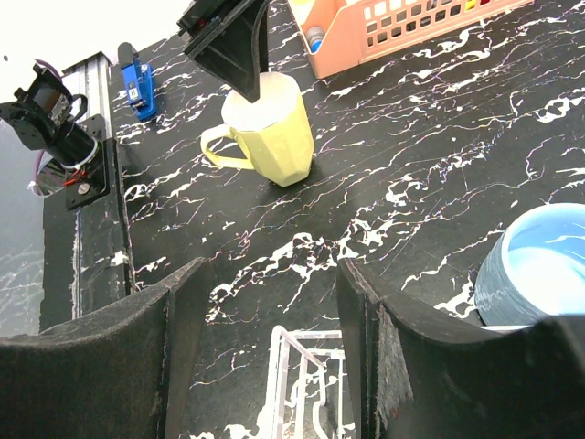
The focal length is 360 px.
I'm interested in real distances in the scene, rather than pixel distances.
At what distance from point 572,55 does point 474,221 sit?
0.859ft

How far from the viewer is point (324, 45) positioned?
485 mm

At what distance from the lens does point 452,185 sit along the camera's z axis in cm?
38.3

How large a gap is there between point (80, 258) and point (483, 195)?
19.64 inches

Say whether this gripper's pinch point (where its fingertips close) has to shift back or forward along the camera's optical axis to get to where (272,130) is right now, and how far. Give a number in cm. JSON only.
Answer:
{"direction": "forward", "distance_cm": 19.9}

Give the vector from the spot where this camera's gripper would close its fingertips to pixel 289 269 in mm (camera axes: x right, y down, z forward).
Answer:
(4, 33, 236)

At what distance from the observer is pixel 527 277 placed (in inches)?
12.16

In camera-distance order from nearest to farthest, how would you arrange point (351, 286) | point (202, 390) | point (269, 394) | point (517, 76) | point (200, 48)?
point (351, 286)
point (269, 394)
point (200, 48)
point (202, 390)
point (517, 76)

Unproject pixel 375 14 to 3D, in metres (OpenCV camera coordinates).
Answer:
(0.107, -0.272, 0.466)

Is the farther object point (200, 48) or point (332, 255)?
point (332, 255)

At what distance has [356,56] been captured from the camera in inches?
19.99

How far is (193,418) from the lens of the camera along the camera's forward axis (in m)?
0.334

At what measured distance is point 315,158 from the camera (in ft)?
1.483

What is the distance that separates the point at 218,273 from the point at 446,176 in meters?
0.275

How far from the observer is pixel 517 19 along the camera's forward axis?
0.482 m

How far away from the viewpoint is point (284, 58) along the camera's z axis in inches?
22.71

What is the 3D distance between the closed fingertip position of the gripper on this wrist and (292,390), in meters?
0.220

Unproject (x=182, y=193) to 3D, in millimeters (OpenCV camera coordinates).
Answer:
(-150, -40, 485)

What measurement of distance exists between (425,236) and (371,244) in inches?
2.13

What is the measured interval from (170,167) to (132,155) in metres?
0.086

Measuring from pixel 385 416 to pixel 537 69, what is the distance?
19.66 inches

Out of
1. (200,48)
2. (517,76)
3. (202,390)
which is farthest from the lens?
(517,76)

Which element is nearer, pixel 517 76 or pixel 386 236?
pixel 386 236

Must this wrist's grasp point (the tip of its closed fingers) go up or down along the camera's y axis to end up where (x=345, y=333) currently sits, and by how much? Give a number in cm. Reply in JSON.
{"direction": "down", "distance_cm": 2.3}

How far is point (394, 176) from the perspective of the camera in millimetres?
408

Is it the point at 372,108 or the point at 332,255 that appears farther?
the point at 372,108

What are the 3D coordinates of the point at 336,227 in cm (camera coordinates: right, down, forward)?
(4.8, 0.5, 39.5)
